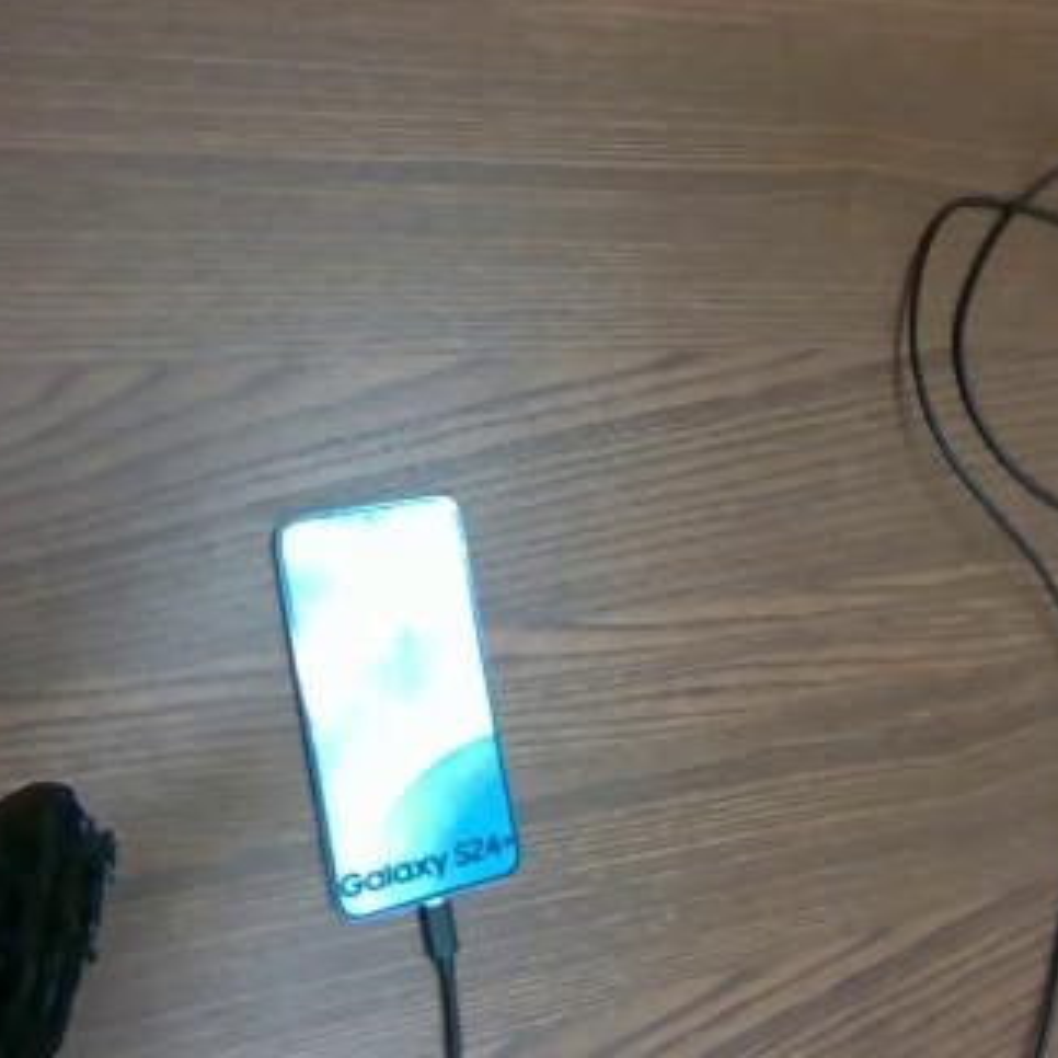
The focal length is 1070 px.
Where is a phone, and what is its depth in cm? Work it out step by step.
Pixel: (386, 632)
Endpoints: (362, 506), (430, 898)
Span in the image = √((430 - 362)² + (898 - 506)²) = 398 px
Real span ≈ 15.7 cm
Depth = focal length · real span / span in the image = 1070 · 15.7 / 398 = 42.2 cm
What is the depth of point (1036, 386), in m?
0.604
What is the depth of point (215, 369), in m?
0.432
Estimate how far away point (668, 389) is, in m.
0.511
